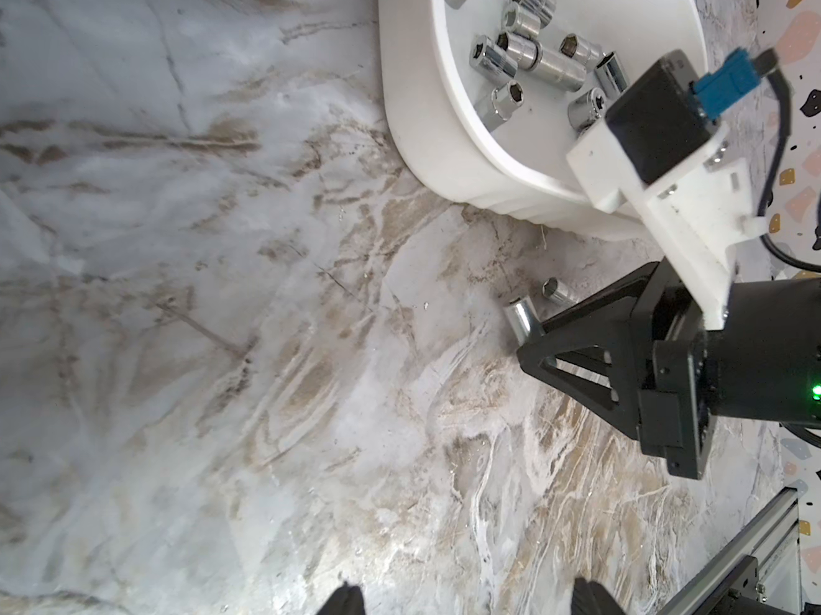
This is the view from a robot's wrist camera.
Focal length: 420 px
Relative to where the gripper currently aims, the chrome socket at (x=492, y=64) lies 0.01 metres to the right and 0.12 metres up.
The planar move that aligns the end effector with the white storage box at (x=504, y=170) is 0.01 metres to the right and 0.08 metres up.
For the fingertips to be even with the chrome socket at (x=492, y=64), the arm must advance 0.22 metres.
